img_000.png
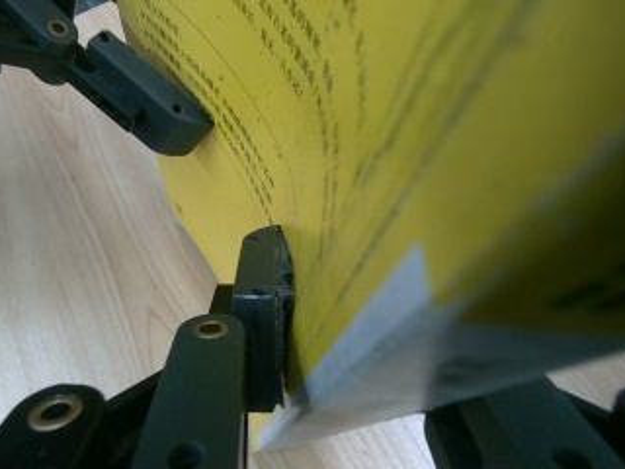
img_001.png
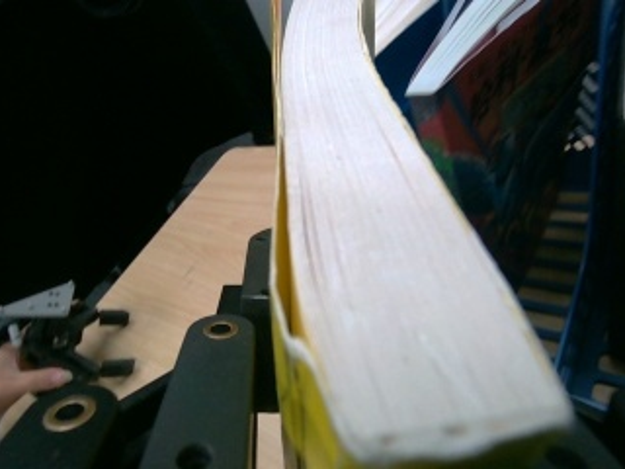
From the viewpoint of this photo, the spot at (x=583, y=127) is 39 centimeters away.
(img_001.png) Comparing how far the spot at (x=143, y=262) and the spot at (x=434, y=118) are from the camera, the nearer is the spot at (x=434, y=118).
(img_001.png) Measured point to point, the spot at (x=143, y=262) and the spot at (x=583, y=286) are 60 centimeters apart.
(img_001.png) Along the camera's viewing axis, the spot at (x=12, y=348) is 48 centimeters out.
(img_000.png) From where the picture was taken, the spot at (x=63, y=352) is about 23 centimeters away.
